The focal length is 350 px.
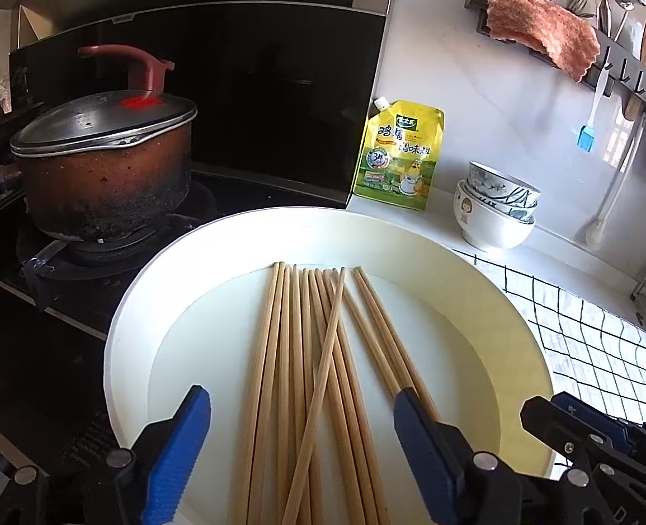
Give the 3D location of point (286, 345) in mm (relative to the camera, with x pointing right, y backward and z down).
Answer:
(-26, -240, 60)

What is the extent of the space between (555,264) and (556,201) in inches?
4.61

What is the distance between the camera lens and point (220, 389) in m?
0.205

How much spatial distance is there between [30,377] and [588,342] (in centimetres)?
63.6

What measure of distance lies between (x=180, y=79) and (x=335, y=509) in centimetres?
59.8

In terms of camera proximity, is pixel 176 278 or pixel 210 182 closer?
pixel 176 278

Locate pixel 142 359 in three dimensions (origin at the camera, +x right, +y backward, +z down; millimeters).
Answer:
(-116, -193, 60)

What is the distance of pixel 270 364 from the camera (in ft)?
0.737

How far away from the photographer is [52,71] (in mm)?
489

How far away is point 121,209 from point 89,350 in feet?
0.401

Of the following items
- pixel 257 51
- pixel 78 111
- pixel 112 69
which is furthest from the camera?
pixel 112 69

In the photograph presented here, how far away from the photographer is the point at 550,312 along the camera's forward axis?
391 millimetres

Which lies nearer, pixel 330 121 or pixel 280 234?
pixel 280 234

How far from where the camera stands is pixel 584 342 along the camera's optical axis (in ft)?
1.187

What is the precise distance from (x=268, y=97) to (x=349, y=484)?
0.495 meters

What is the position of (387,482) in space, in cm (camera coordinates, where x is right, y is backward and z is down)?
(4.1, -17.1, 12.9)

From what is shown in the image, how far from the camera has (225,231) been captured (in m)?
0.270

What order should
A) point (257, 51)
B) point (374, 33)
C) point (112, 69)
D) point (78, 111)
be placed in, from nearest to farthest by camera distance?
point (78, 111) → point (374, 33) → point (257, 51) → point (112, 69)

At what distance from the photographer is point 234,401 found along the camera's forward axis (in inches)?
7.84

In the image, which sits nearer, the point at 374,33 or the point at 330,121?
the point at 374,33

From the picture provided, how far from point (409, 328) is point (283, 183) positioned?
0.340m

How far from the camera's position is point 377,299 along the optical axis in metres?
0.301

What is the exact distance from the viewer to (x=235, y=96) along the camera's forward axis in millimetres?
479
